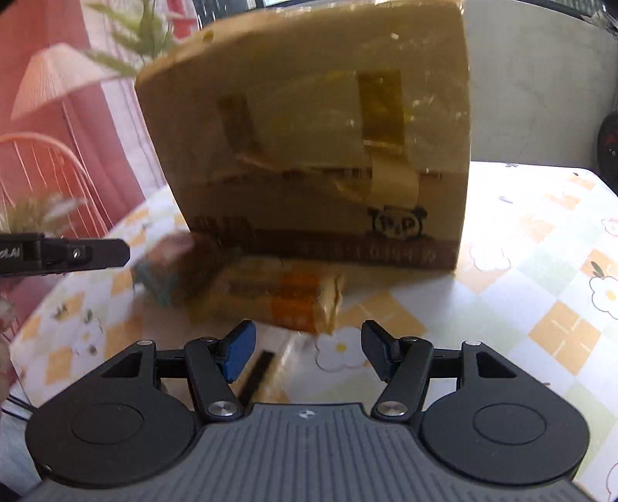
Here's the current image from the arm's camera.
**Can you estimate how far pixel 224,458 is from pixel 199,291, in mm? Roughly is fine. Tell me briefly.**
distance from pixel 199,291 to pixel 224,458 is roughly 264 mm

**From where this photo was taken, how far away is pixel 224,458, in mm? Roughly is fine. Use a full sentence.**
Seen from the camera, pixel 224,458 lies at a depth of 40 mm.

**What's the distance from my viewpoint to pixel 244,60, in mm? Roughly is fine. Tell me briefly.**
The range from the camera to pixel 244,60 is 166 mm.

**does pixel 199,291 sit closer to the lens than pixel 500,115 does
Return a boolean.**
True

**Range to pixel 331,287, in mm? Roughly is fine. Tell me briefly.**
In camera coordinates, pixel 331,287 has a depth of 237 mm.

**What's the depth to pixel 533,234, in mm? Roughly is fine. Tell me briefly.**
Pixel 533,234 appears at a camera distance of 263 mm.

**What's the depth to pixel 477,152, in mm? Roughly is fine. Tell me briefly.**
The distance between the lens and pixel 477,152 is 1270 mm.

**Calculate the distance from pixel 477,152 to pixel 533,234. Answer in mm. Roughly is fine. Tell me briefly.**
As the crow flies, pixel 477,152 to pixel 533,234 is 1304 mm.

